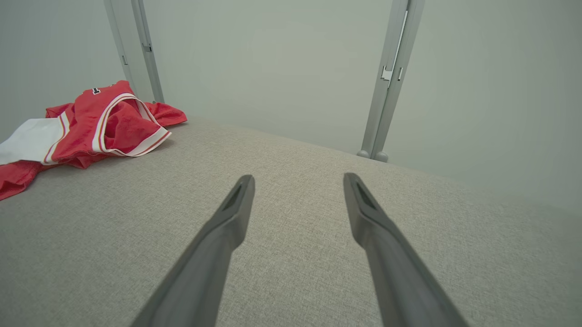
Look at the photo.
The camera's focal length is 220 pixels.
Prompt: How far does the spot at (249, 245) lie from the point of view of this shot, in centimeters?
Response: 23.9 centimeters or so.

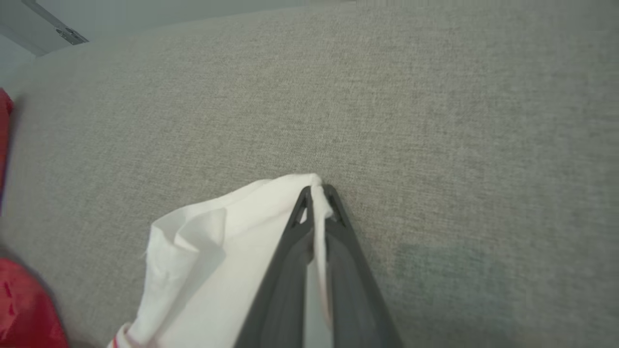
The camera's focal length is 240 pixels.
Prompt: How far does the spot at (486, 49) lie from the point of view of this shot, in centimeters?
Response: 12.3 centimeters or so.

